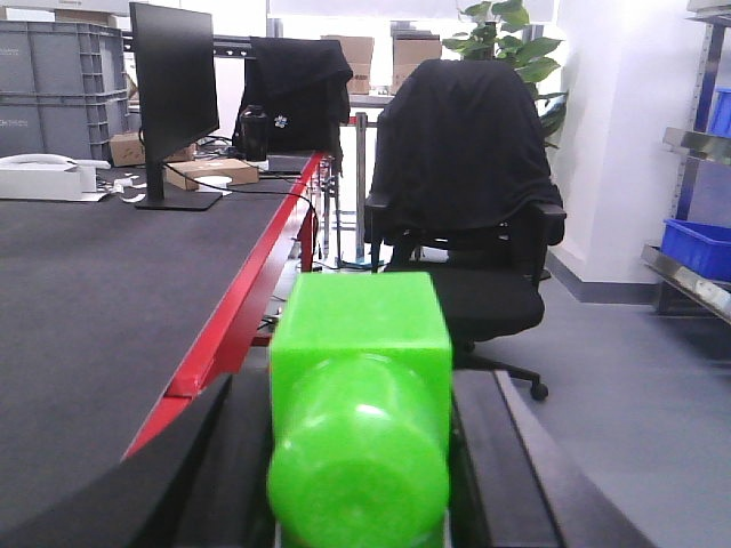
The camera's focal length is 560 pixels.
The bright green block near 359,331 sits 9cm from the camera.
The point at 626,204 is more remote from the camera than the point at 256,184 by 94cm.
The camera is separated from the monitor near 171,98 by 128cm.
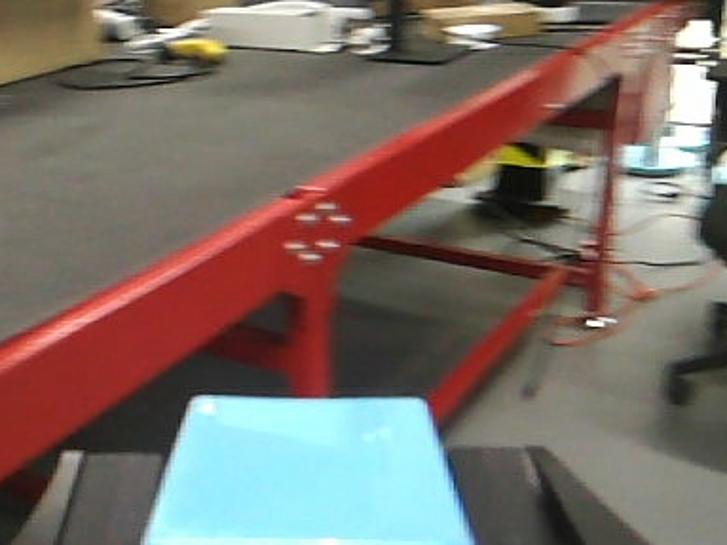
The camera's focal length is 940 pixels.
The point at 528,504 sits 11cm from the camera.
The point at 477,413 is more remote from the camera than the point at 173,335 by 109cm.
The camera is separated from the point at 42,25 by 185cm.
